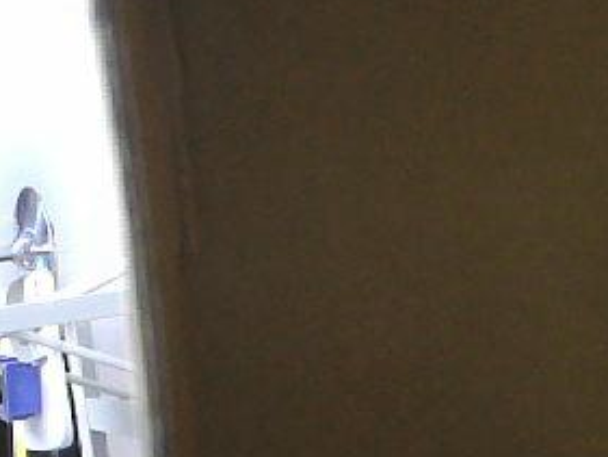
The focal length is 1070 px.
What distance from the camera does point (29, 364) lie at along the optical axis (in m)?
2.410

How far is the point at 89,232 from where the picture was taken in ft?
10.479

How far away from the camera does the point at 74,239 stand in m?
3.295

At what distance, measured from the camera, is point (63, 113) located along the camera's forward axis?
3.277 meters

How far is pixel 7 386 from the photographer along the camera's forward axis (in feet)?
7.924

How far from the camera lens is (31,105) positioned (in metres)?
3.512

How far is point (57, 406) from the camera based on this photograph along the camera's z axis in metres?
2.460

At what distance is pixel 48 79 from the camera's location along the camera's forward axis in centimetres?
335.4
